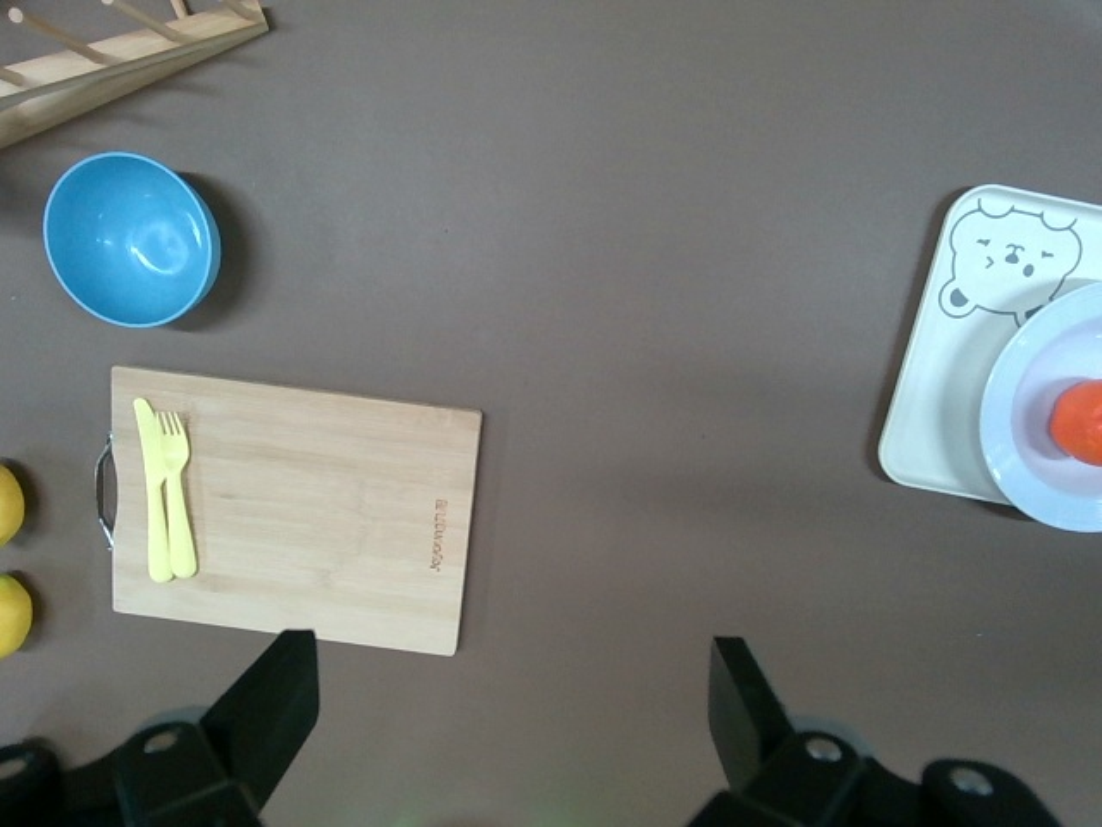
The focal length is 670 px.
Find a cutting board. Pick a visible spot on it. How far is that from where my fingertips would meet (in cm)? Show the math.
Where the fingertips would meet: pixel (514, 673), depth ≈ 16.4 cm
Cutting board: pixel (331, 500), depth ≈ 60.7 cm
Forward = object depth - fingertip depth = 60.7 - 16.4 = 44.3 cm
Right of the fingertips ≈ -19.5 cm
Down from the fingertips ≈ 1.0 cm
Distance = sqrt(forward^2 + right^2 + down^2) = sqrt(44.3^2 + (-19.5)^2 + 1.0^2) = 48.4 cm
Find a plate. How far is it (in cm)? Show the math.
Position in the image: (1054, 354)
Edge pixels: (1040, 310), (1040, 521)
Size in the image = 521 - 310 = 211 px
True size ≈ 19.1 cm
Distance = focal length * true size / size in the image = 670 * 19.1 / 211 = 60.6 cm
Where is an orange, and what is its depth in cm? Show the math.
Position in the image: (1077, 412)
Edge pixels: (1075, 385), (1075, 457)
Size in the image = 457 - 385 = 72 px
True size ≈ 6.3 cm
Distance = focal length * true size / size in the image = 670 * 6.3 / 72 = 58.6 cm
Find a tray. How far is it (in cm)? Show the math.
Position in the image: (1016, 248)
Edge pixels: (951, 493), (1038, 193)
Size in the image = sqrt((1038 - 951)^2 + (493 - 193)^2) = 312 px
True size ≈ 26.7 cm
Distance = focal length * true size / size in the image = 670 * 26.7 / 312 = 57.3 cm
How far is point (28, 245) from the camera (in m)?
0.581
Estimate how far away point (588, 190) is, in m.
0.566
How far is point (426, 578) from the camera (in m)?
0.622
